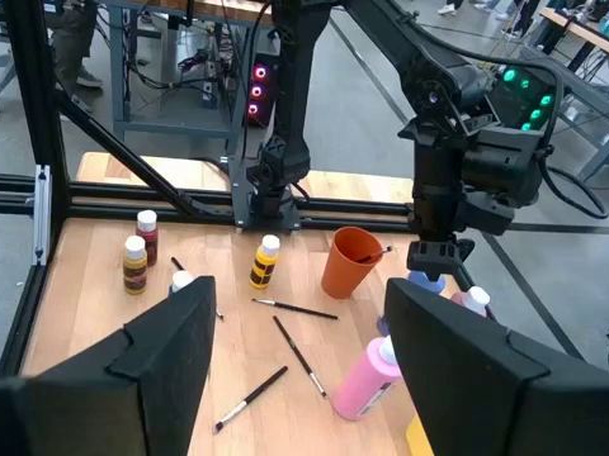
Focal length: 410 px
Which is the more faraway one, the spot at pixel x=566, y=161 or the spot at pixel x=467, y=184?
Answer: The spot at pixel x=566, y=161.
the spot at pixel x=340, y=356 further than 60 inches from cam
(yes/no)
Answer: No.
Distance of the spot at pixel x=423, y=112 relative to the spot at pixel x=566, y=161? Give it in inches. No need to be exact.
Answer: 138 inches.
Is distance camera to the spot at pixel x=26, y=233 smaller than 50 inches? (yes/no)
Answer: No.
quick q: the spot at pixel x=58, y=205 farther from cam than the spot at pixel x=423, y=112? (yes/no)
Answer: Yes.
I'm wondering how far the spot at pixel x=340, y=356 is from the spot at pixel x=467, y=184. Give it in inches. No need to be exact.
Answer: 13 inches.
